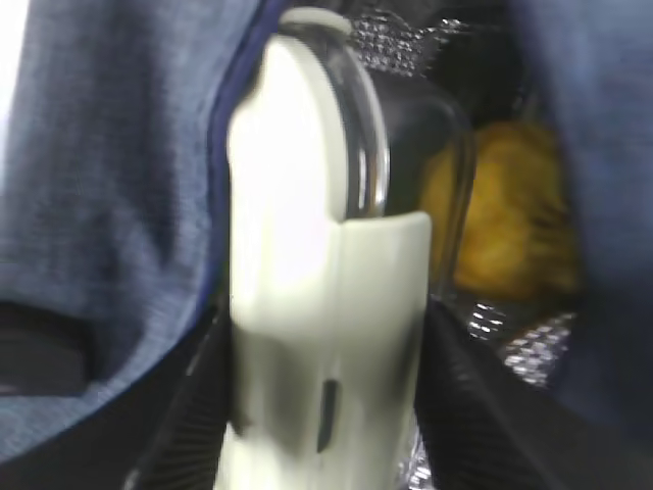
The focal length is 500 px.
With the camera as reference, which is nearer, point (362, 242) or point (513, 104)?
point (362, 242)

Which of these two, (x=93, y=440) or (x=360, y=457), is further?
(x=360, y=457)

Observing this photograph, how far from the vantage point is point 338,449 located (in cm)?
10.2

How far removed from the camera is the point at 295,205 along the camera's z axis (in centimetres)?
9.2

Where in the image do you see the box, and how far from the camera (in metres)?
(316, 305), 0.093 metres

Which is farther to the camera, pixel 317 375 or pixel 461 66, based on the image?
pixel 461 66

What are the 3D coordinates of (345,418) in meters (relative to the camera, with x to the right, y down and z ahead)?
(0.003, 0.038, 0.100)

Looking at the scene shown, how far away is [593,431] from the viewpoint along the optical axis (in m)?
0.07

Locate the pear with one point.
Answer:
[505,221]

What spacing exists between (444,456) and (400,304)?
0.03 m

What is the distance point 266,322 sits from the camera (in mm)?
97

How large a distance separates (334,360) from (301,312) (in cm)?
1.1

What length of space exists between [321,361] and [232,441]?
0.102ft

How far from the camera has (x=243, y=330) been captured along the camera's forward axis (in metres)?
0.10

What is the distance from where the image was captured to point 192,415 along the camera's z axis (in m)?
0.08

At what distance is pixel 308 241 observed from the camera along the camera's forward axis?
0.301ft

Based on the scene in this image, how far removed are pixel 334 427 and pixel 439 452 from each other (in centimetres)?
2.1

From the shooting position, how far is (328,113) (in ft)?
0.29

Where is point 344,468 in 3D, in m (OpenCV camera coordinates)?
(0.003, 0.050, 0.104)
